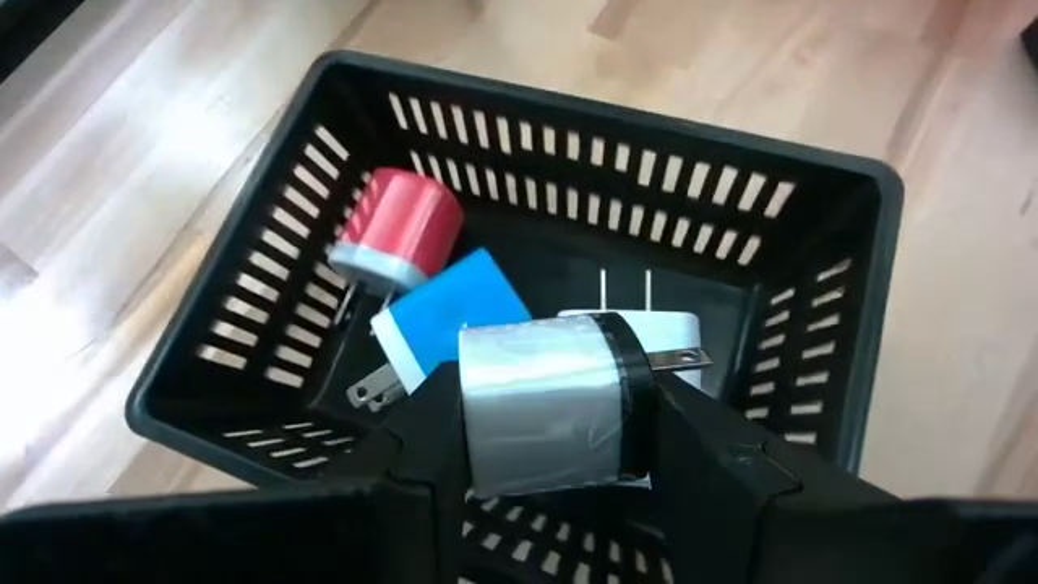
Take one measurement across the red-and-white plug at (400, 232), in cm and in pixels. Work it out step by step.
True span ≈ 3.7 cm
Edges: (370, 286), (431, 179)
Span in pixels = √((431 - 370)² + (286 - 179)²) = 123 px
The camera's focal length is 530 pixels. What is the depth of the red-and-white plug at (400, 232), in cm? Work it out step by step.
Distance from the camera = focal length × true span / span in pixels = 530 × 3.7 / 123 = 15.9 cm
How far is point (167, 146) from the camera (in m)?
0.213
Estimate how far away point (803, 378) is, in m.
0.124
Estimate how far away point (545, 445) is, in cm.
9.3
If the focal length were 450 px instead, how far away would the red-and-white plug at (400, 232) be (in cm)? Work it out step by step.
Distance from the camera = focal length × true span / span in pixels = 450 × 3.7 / 123 = 13.5 cm
